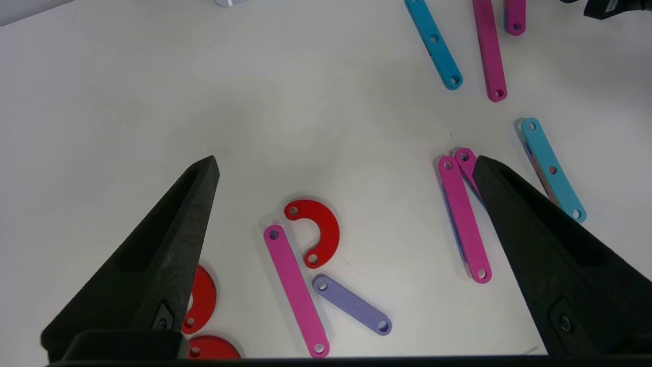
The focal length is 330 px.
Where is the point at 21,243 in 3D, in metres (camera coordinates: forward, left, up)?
(0.311, 0.288, -0.060)

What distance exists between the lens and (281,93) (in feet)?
1.126

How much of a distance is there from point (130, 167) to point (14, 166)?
111 millimetres

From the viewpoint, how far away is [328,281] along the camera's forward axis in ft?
1.037

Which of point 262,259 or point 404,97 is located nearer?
point 262,259

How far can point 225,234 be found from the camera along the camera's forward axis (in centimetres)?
32.2

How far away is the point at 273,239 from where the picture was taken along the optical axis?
314 mm

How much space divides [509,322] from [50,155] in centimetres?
48.8

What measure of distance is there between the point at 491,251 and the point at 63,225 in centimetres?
42.6

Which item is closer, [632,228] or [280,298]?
[280,298]

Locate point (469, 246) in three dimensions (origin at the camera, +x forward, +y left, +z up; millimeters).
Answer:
(324, -146, -65)

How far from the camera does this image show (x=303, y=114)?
341mm

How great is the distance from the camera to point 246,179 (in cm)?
33.0

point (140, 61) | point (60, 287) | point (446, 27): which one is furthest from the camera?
point (446, 27)

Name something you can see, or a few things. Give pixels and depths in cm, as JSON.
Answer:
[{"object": "purple bar", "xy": [352, 305], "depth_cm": 31.6}]

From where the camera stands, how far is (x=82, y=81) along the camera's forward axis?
0.334 meters

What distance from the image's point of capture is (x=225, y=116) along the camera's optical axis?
0.337 meters

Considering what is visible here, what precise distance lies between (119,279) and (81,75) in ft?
1.168
